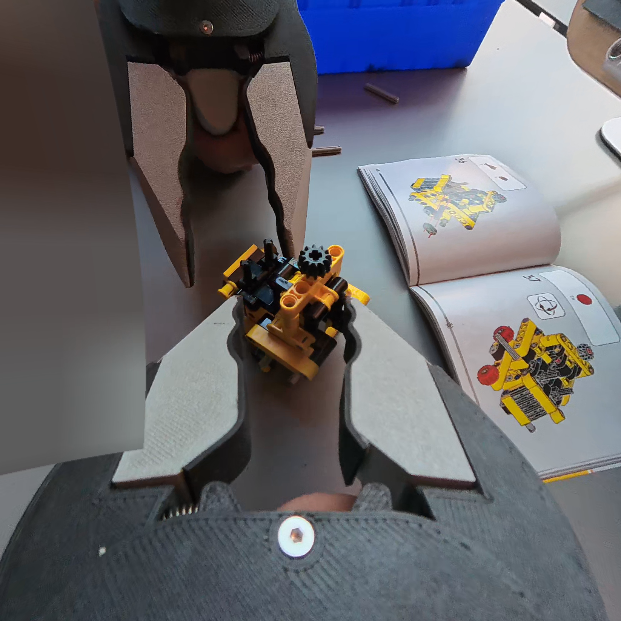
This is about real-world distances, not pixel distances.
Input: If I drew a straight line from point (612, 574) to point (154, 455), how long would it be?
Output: About 7.7 in, straight-line.
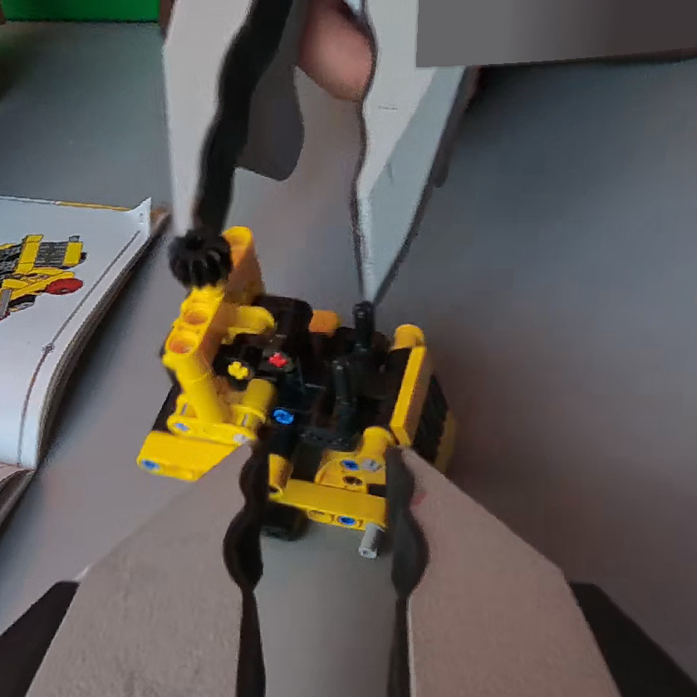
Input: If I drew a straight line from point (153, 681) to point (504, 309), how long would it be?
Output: About 7.2 in, straight-line.
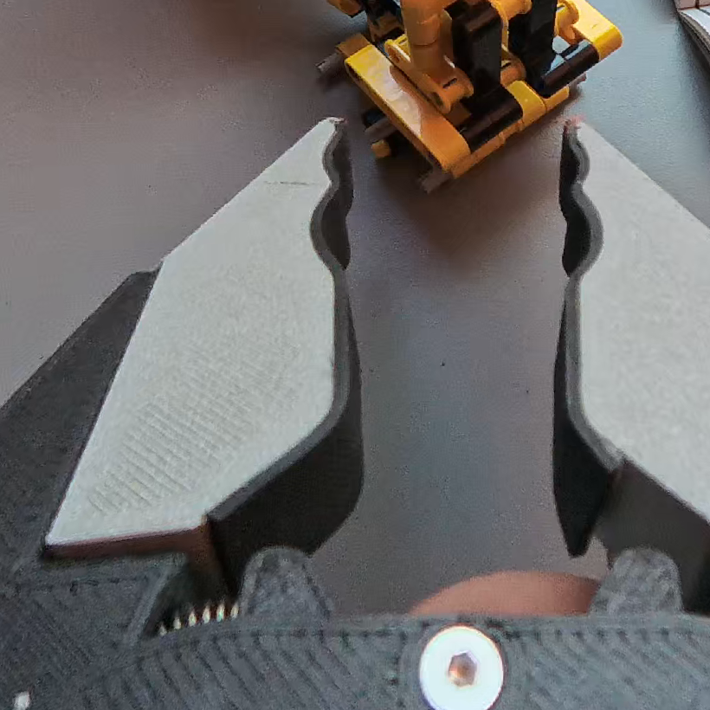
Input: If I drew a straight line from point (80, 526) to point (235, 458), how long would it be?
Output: About 0.5 in, straight-line.
